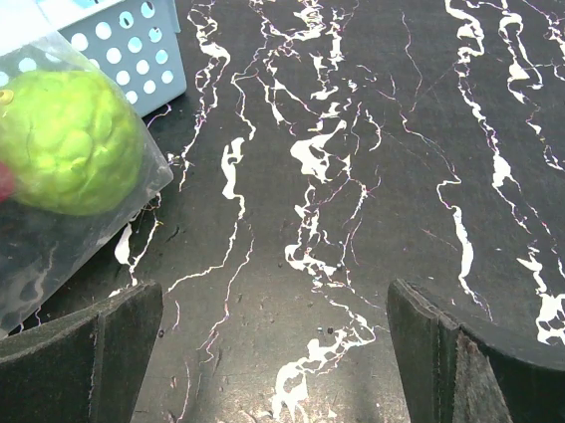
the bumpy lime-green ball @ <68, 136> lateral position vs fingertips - 9.0cm left
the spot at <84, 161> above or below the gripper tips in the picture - Above
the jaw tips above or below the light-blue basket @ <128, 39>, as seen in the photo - Below
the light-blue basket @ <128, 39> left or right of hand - Left
